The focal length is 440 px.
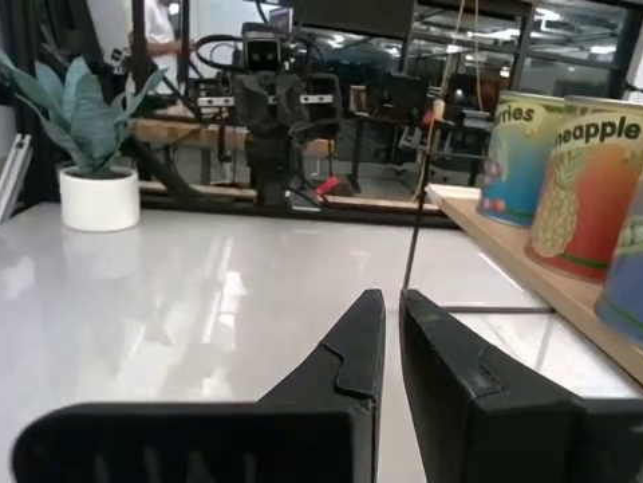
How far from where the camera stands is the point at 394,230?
0.764 metres

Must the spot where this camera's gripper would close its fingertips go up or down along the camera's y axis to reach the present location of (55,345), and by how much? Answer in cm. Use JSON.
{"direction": "down", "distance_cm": 6.8}

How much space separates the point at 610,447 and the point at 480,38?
15.429 ft

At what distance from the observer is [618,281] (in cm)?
19.2

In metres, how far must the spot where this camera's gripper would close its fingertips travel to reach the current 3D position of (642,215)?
0.142

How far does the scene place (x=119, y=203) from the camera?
24.79 inches

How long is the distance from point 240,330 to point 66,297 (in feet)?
0.603

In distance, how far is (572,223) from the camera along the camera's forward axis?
239mm

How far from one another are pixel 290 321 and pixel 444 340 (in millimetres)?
379

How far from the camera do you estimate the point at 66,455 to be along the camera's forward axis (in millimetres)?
37

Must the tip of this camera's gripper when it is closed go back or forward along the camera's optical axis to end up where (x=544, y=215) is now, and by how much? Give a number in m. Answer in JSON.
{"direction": "forward", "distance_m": 0.152}

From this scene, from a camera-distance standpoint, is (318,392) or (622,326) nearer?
(318,392)

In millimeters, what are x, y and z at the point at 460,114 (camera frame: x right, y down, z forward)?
(1366, -1243, 4193)

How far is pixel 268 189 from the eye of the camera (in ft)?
2.434

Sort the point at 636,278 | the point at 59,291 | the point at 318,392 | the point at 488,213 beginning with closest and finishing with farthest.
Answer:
1. the point at 318,392
2. the point at 636,278
3. the point at 488,213
4. the point at 59,291

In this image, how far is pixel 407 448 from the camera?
0.991 ft

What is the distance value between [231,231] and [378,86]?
3730 mm

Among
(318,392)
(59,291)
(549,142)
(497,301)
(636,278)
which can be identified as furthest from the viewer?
(497,301)

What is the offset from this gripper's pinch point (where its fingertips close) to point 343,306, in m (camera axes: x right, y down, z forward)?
(0.005, 0.053, 0.377)

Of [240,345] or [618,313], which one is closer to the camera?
[618,313]

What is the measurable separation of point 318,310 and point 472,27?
4365mm

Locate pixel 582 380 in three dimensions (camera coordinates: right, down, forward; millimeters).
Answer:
(244, 130, 386)

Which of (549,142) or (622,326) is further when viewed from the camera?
(549,142)

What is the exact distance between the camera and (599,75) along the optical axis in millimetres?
4032

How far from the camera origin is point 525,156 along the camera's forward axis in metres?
0.318

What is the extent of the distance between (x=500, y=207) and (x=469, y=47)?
14.266 feet

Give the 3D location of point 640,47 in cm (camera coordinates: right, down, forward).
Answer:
(293.2, -178.0, 374.1)
